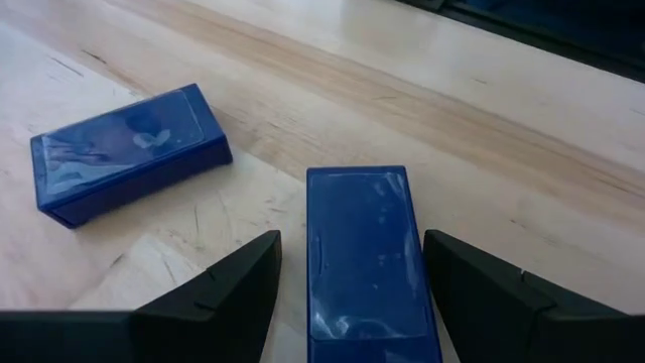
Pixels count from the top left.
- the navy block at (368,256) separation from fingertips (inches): 0.7
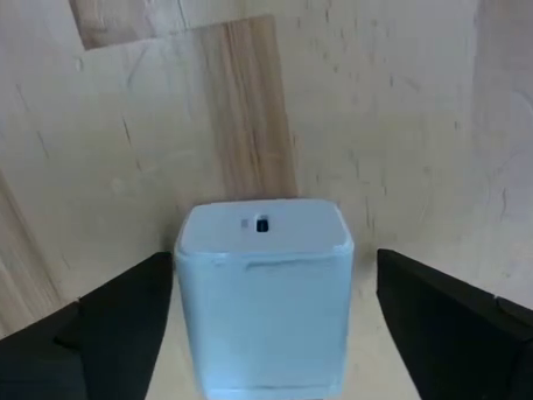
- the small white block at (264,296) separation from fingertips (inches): 1.2
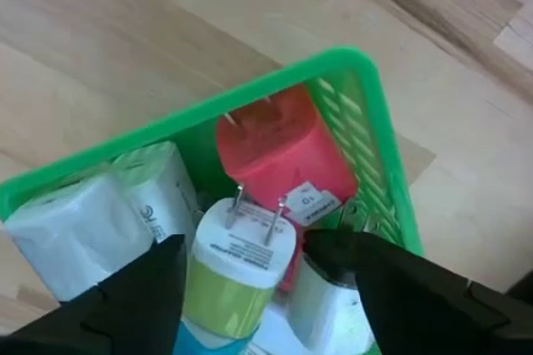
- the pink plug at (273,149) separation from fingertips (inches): 1.2
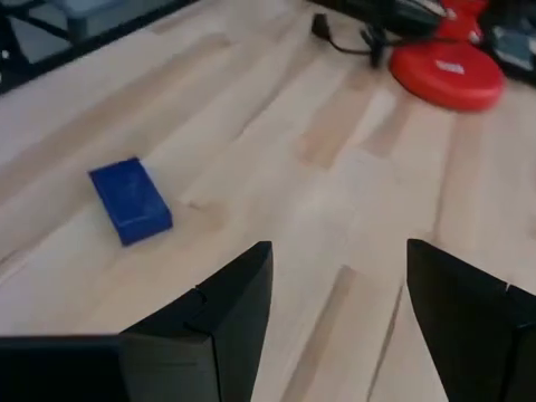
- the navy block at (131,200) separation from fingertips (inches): 7.4
